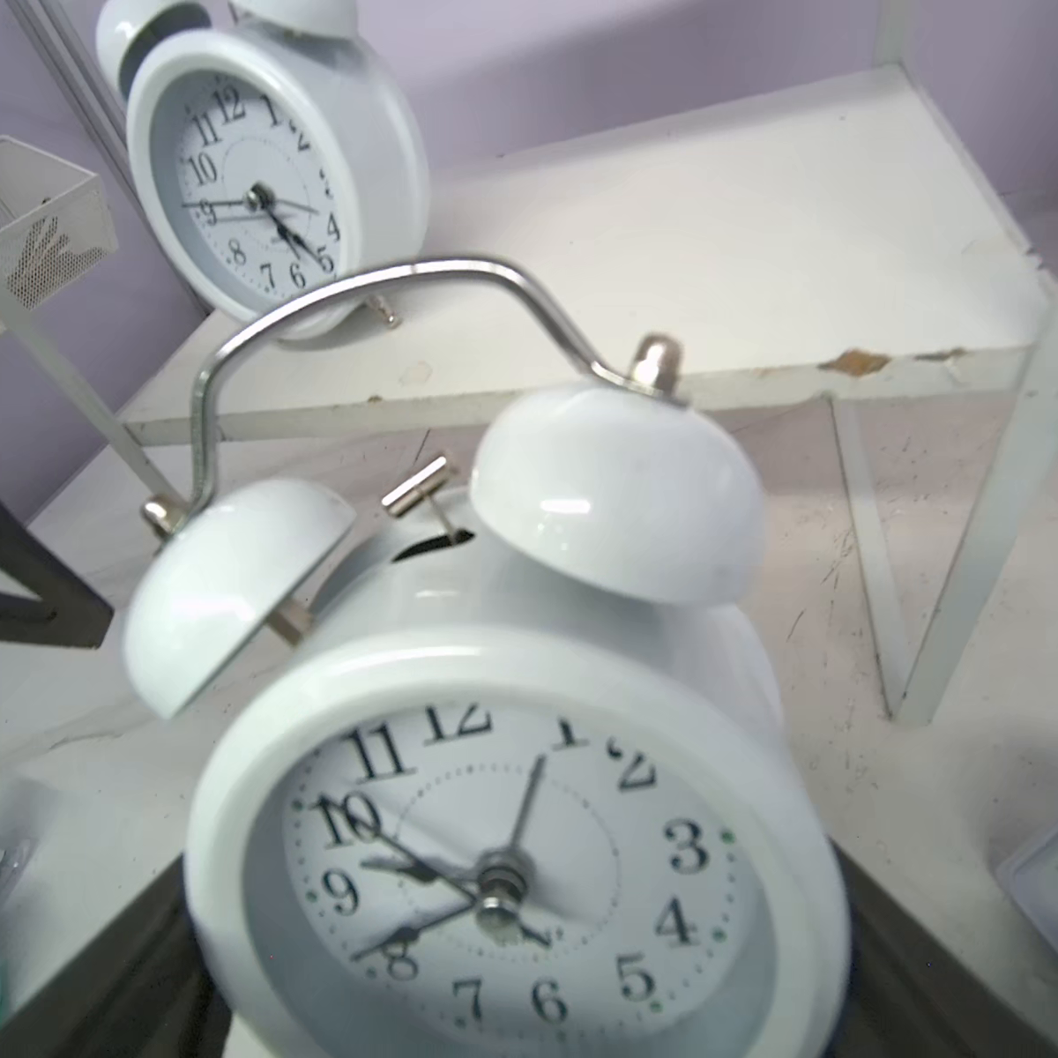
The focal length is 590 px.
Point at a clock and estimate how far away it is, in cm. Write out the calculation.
Pixel: (277, 160)
Endpoints: (133, 178), (390, 76)
Apparent size = √((390 − 133)² + (178 − 76)²) = 277 px
True size ≈ 8.6 cm
Distance = focal length × true size ÷ apparent size = 590 × 8.6 ÷ 277 = 18.3 cm
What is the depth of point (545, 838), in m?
0.07
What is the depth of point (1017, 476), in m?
0.14
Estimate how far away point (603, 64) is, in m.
0.47
